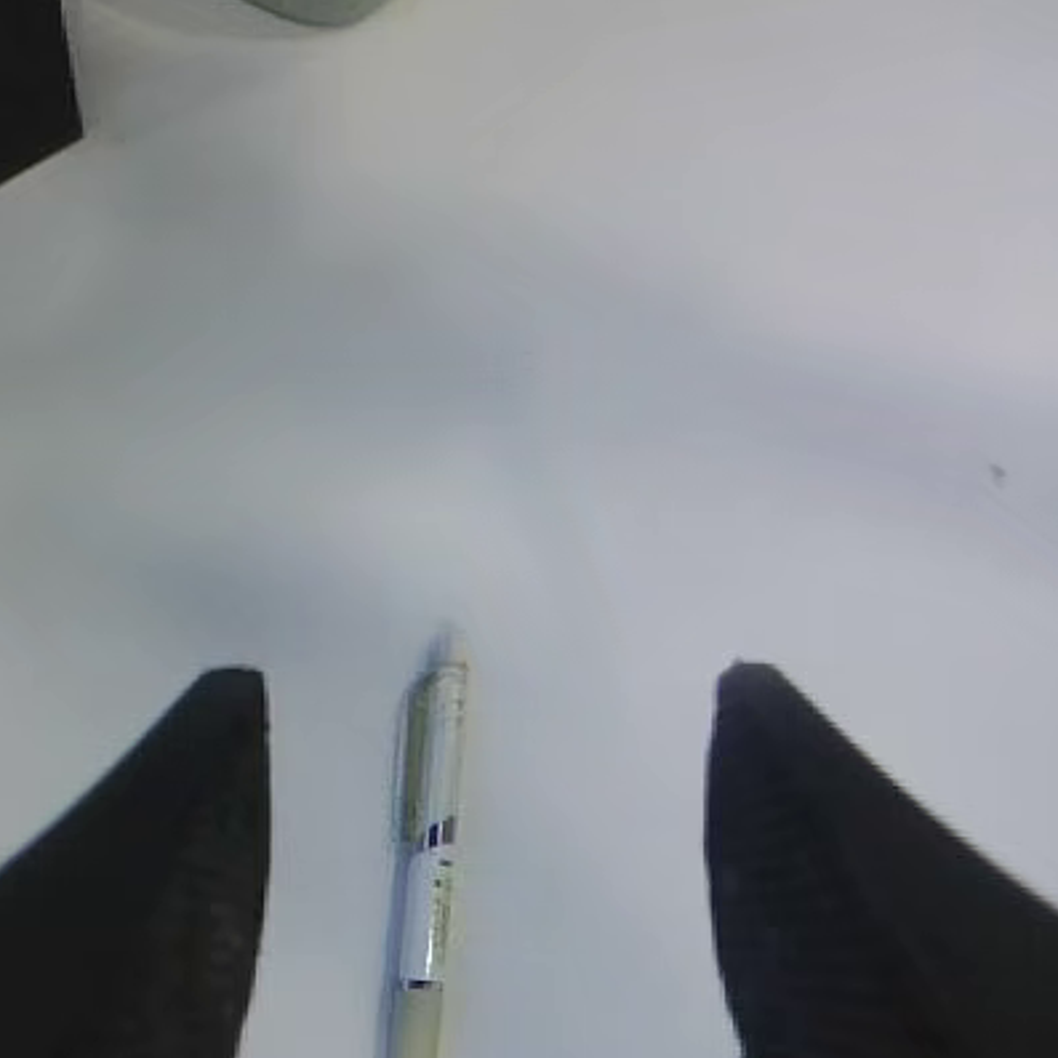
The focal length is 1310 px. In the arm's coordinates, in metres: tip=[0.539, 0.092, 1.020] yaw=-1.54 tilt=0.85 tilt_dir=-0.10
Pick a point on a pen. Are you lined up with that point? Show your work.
Pen: pixel (441, 696)
Where the gripper would land, going straight down: (334, 974)
Error right in the image ≈ 0.025 m
Error up in the image ≈ 0.071 m
Image right, in the arm's axes = (cos(yaw), sin(yaw)) = (cos(-1.54), sin(-1.54)) = (0.031, -1.000)
Image up, in the arm's axes = (-sin(yaw), cos(yaw)) = (1.000, 0.031)
Move = error right · image right + error up · image up = 0.025 · (0.031, -1.000) + 0.071 · (1.000, 0.031) = (0.072, -0.023) m
Target = tip + move = (0.539, 0.092) + (0.072, -0.023) = (0.611, 0.069) m
Length of the move = √(0.072² + (-0.023)²) = 0.076 m
Lined up (within 0.02 m)? 0.076 ≥ 0.02, so no
